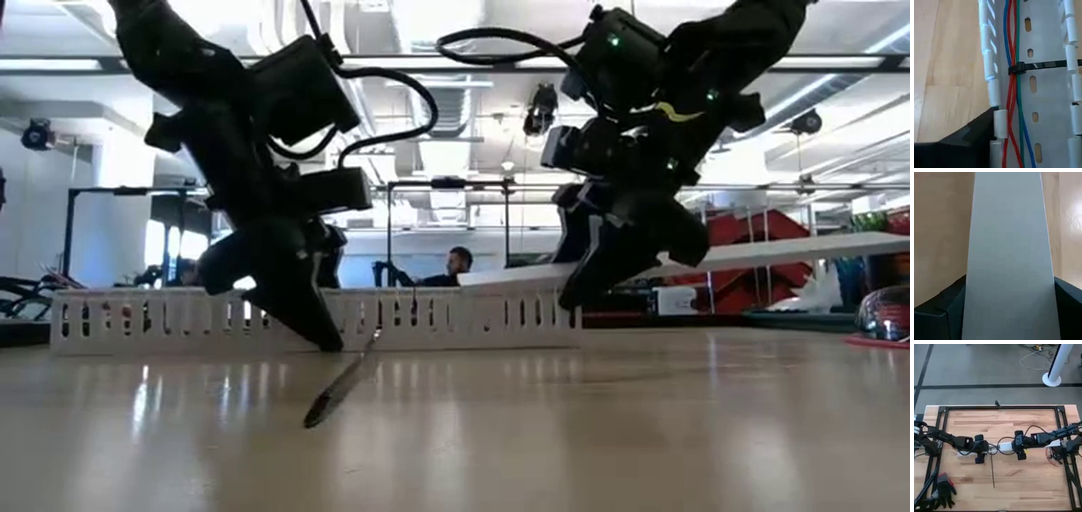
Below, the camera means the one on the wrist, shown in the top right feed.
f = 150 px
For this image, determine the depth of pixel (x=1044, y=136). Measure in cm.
10.0 cm
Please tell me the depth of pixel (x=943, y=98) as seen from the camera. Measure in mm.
123 mm
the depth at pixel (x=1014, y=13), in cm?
11.4 cm
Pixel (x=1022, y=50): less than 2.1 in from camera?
no
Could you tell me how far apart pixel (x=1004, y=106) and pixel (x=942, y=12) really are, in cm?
8.8 cm
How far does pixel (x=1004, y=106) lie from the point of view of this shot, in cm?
10.7 cm
